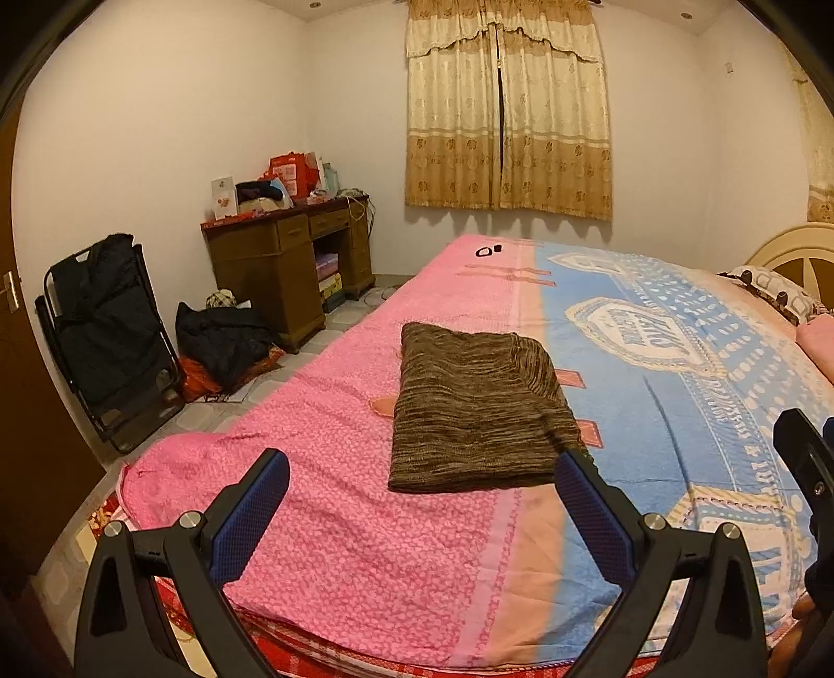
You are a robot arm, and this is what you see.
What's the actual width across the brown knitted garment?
182 mm
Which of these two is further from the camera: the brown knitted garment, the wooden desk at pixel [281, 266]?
The wooden desk
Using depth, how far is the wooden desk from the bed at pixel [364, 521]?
1616 mm
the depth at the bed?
231 mm
